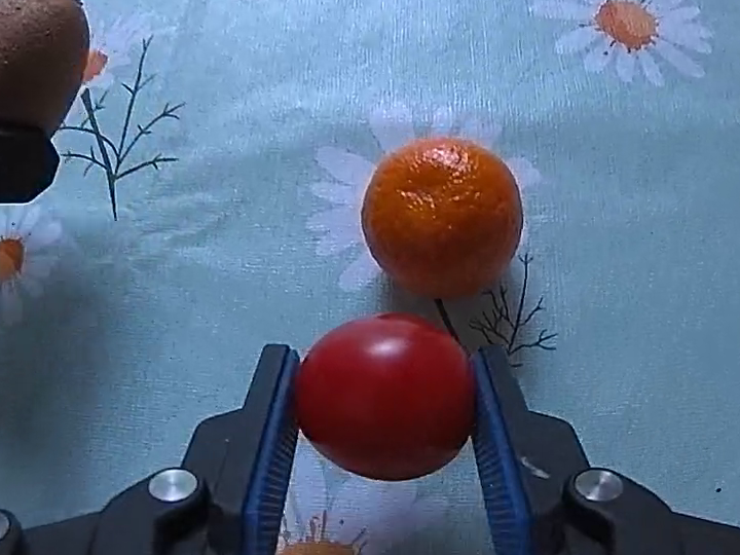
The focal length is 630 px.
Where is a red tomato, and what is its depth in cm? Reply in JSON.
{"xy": [383, 396], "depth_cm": 10.2}
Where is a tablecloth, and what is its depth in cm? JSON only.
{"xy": [687, 329], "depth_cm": 14.8}
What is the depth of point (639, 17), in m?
0.196
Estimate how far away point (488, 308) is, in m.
0.156
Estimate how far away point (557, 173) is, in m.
0.172
